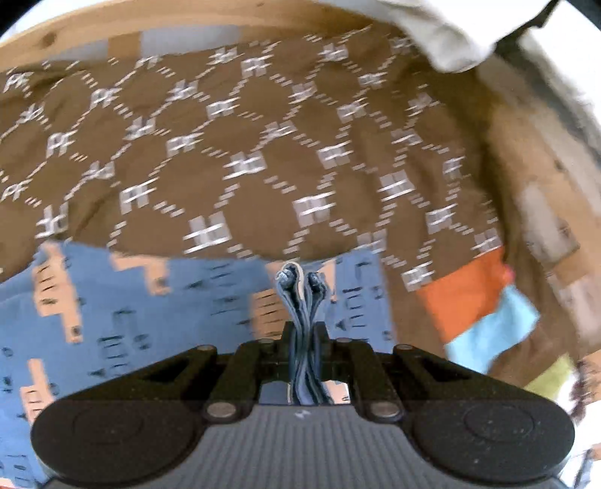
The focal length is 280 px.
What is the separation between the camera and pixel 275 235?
24.4 centimetres

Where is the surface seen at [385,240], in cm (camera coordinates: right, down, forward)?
(8.5, -2.2, 28.3)

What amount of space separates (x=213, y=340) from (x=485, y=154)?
438 millimetres

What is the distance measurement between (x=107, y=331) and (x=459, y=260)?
14.09 inches

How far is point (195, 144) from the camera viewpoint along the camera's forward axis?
0.799 ft

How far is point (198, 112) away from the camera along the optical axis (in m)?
0.270

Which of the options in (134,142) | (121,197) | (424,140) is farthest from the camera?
(424,140)

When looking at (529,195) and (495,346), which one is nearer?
(495,346)

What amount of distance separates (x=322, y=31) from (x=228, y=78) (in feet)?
0.595

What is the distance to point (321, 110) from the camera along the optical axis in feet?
0.966

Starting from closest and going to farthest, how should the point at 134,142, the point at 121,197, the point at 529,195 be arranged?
the point at 121,197 < the point at 134,142 < the point at 529,195

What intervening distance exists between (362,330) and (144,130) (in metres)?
0.310

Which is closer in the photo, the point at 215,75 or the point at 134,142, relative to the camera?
the point at 134,142

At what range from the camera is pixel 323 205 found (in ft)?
0.860

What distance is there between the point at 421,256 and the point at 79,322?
34.0cm

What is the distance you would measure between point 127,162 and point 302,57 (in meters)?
0.247

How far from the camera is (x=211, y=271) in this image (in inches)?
8.35

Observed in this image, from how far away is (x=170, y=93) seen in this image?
264 millimetres

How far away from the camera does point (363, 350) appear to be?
0.304 ft

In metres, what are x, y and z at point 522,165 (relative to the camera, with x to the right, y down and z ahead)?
(0.372, -0.163, 0.344)

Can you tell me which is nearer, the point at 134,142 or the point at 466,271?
the point at 134,142

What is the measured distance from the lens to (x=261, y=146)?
0.855 feet

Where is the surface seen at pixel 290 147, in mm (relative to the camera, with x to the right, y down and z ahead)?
(-14, -118, 271)
